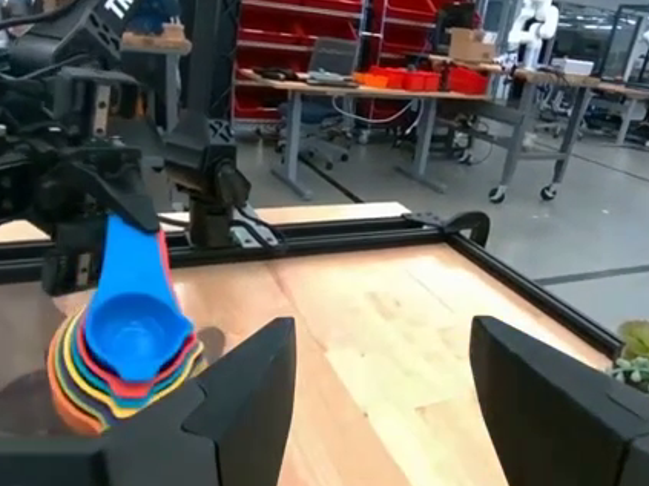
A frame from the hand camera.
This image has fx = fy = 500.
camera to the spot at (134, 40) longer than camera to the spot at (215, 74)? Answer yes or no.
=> Yes.
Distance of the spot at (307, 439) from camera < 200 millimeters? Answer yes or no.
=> No.
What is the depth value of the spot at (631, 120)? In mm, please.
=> 5717 millimeters.
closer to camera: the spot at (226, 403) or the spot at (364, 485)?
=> The spot at (226, 403).
